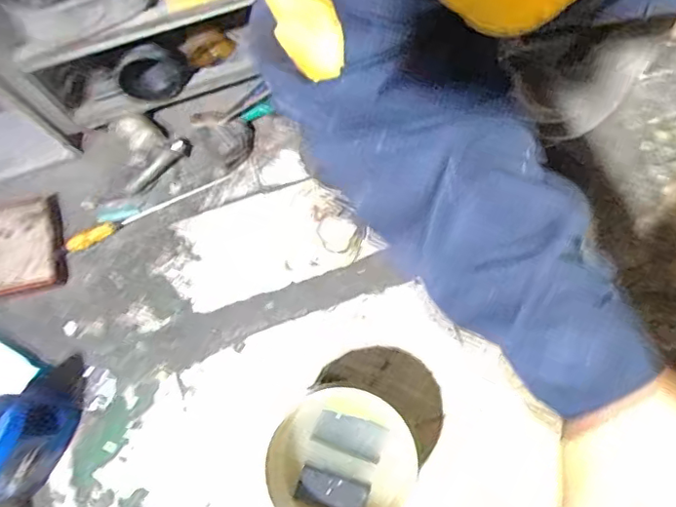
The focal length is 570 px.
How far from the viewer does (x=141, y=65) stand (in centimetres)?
131.8

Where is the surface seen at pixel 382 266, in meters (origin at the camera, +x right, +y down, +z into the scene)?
(0.106, 0.031, 1.339)

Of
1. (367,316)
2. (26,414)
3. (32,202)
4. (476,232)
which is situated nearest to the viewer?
(476,232)

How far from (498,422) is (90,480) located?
892 millimetres

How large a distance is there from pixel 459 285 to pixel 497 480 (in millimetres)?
999

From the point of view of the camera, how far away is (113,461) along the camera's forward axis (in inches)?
50.35

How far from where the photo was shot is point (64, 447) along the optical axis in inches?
49.54

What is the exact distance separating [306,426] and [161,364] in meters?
0.417

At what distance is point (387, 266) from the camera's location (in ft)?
4.375

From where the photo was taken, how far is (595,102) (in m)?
0.914

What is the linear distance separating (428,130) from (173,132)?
124.5 centimetres

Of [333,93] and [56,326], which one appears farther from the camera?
[56,326]

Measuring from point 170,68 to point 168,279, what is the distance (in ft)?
1.578

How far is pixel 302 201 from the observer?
133.9 centimetres

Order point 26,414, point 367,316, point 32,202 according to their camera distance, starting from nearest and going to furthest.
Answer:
point 26,414 < point 367,316 < point 32,202

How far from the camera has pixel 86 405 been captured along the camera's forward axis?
1298mm

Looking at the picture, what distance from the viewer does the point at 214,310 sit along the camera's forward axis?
135.2 centimetres

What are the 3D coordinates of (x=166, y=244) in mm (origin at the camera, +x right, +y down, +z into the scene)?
(-407, -22, 1390)

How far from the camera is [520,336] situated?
0.291 meters

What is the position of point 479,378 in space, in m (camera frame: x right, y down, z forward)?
(0.313, 0.277, 1.250)

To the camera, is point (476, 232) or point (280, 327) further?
point (280, 327)

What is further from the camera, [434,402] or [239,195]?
[239,195]

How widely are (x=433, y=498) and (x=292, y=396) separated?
0.387 meters
